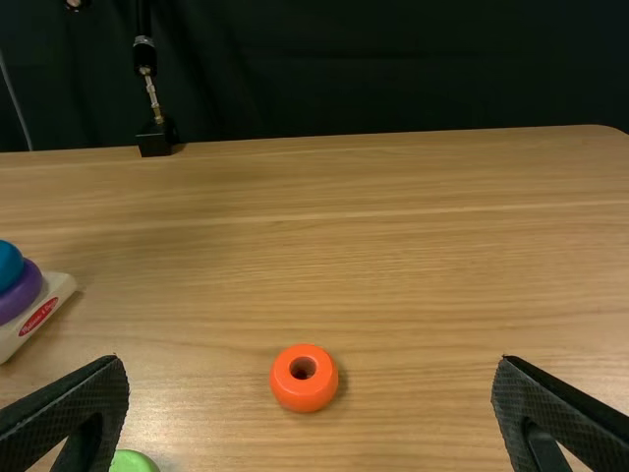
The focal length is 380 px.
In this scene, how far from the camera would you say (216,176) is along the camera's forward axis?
20.07 inches

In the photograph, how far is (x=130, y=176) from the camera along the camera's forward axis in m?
0.523

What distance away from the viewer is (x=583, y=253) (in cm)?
34.8

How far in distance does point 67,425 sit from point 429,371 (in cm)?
23.2

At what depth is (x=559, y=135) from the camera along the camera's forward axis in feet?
1.857

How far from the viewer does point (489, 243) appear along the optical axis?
1.203 feet

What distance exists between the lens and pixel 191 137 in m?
0.730

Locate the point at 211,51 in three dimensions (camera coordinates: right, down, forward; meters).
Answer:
(-0.164, -0.317, 0.644)

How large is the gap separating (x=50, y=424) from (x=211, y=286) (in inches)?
10.58

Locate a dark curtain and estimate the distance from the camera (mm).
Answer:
[393, 59], 629 mm

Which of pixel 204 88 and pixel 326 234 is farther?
pixel 204 88

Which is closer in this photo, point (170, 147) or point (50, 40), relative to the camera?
point (170, 147)

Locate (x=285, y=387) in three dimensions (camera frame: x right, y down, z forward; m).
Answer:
(-0.014, 0.091, 0.231)

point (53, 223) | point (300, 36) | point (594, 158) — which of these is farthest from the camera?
point (300, 36)

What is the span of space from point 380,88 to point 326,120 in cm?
10.9

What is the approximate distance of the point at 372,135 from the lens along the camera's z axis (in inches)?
23.50

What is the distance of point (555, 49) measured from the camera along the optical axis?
603mm
